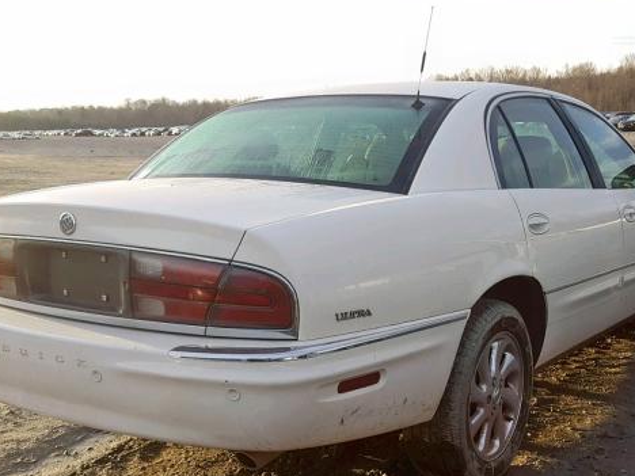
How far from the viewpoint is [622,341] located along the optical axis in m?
5.63

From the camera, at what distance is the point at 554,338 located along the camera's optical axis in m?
3.83

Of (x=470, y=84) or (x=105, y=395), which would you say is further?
(x=470, y=84)

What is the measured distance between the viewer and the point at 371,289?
2.69 metres

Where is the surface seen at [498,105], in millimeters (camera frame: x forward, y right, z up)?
(3837, 806, 592)

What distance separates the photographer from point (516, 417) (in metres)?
3.47

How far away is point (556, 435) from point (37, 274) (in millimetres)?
2382

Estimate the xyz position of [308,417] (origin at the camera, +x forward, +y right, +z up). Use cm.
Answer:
(254, -3, -53)

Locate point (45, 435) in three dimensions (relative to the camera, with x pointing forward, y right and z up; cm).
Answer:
(398, -125, -91)

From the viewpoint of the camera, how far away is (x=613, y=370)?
4.95m

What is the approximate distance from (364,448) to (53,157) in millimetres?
41249

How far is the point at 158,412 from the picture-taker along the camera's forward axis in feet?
8.43

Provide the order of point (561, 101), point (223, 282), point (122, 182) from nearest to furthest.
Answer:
point (223, 282) < point (122, 182) < point (561, 101)

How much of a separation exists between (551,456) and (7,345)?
2.24 metres

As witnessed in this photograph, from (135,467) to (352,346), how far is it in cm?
146

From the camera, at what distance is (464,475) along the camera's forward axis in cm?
317

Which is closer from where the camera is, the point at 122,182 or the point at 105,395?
the point at 105,395

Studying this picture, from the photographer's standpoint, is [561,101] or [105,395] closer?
[105,395]

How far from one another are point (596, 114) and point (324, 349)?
118 inches

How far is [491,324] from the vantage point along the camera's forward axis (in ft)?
10.5

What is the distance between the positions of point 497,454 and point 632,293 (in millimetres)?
1747

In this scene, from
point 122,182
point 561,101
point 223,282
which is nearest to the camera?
point 223,282

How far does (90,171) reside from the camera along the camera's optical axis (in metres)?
30.1
